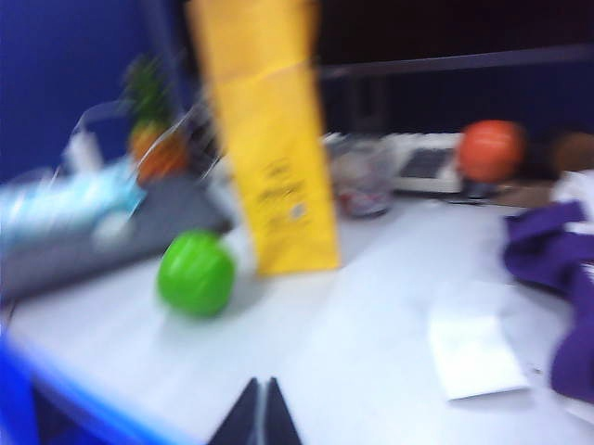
the green apple depth (from camera):
39 centimetres
the green apple left/right of gripper:
left
